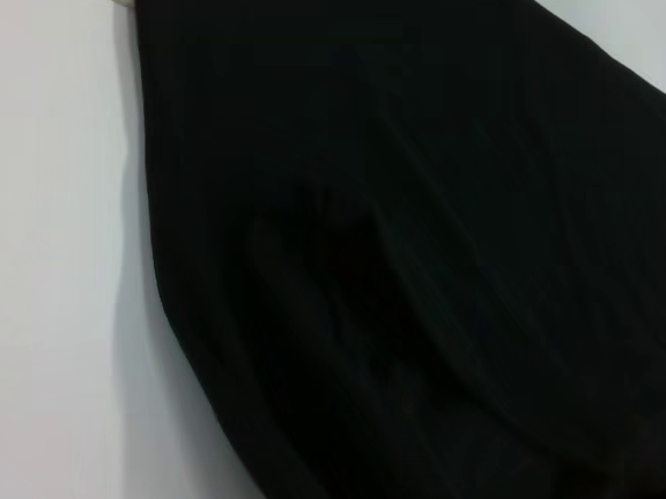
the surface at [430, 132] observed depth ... 371 mm
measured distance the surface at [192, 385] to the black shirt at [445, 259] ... 150 mm
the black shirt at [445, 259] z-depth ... 331 mm
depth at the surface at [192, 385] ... 223 mm
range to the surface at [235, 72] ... 298 mm
